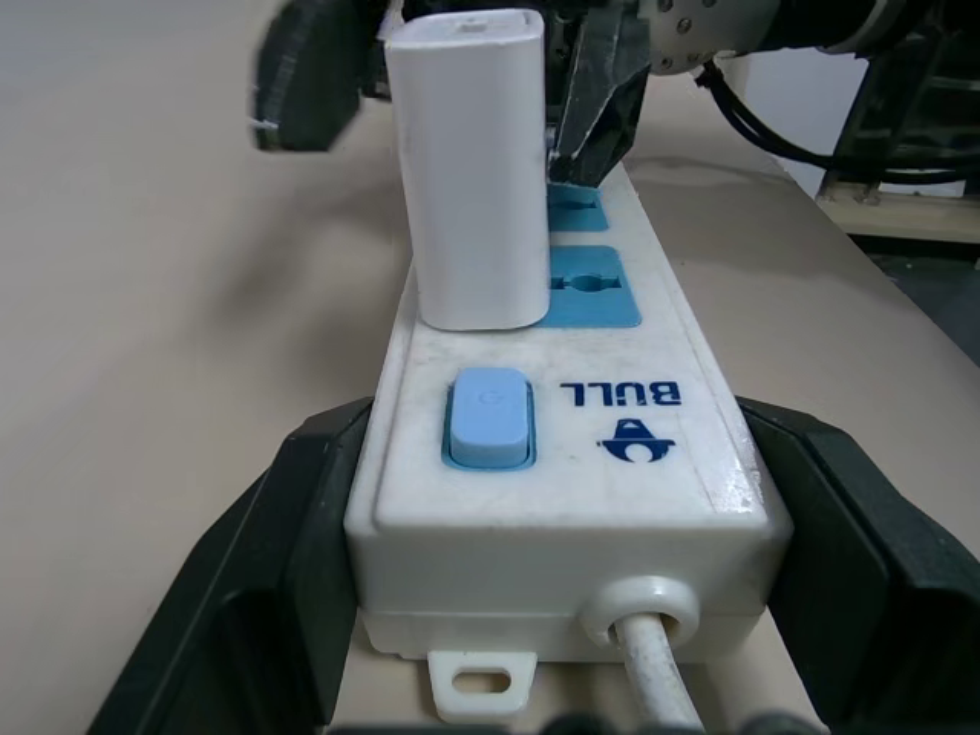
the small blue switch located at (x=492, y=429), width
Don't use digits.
Eleven millimetres.
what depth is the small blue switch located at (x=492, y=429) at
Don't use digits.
Eighty-two millimetres.
